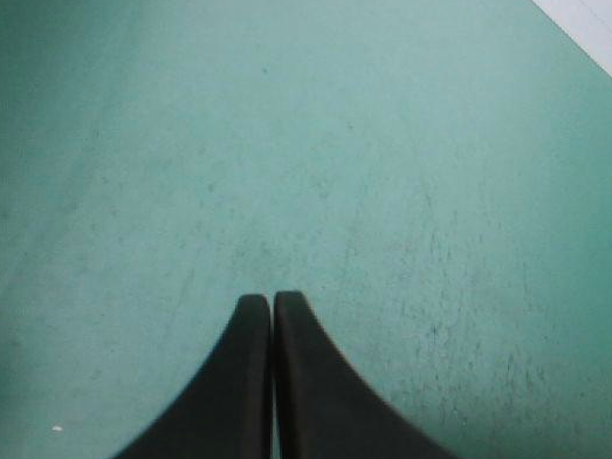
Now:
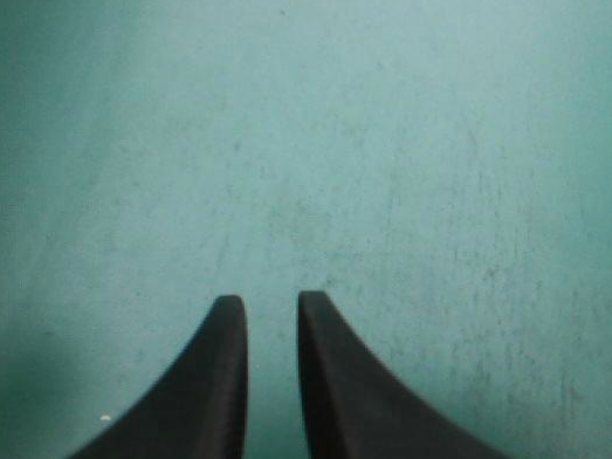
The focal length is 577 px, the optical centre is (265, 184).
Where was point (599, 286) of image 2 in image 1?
[534, 352]
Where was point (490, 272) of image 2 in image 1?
[434, 328]
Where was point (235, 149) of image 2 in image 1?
[209, 189]
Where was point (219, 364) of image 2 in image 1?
on the gripper
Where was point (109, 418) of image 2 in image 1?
[60, 429]
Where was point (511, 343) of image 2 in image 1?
[447, 398]
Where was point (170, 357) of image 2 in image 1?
[125, 378]
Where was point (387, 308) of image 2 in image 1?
hidden
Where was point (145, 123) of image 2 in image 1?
[129, 157]
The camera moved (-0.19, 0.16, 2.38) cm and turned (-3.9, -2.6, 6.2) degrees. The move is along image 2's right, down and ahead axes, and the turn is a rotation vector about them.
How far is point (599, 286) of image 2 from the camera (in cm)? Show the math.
Same point in image 1: (534, 352)
Lens distortion: small
Without the rotation = (534, 352) rotated by (3.9, 2.6, -6.2) degrees = (577, 282)
Disparity in x = 577 - 599 = -22 px
Pixels from centre = 577 - 265 = 312 px
Depth = (focal length * move right - pixels from centre * move ahead) / disparity = (577 * (-0.19) - 312 * 2.38) / (-22) = (-109.63 - 742.56) / (-22) = -852.19 / (-22) = 38.7 cm
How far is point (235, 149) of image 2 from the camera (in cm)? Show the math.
Same point in image 1: (209, 189)
Lens distortion: small
Without the rotation = (209, 189) rotated by (3.9, 2.6, -6.2) degrees = (234, 154)
Disparity in y = 154 - 149 = 5 px, too small to triangulate
Depth ~ 28.0 cm
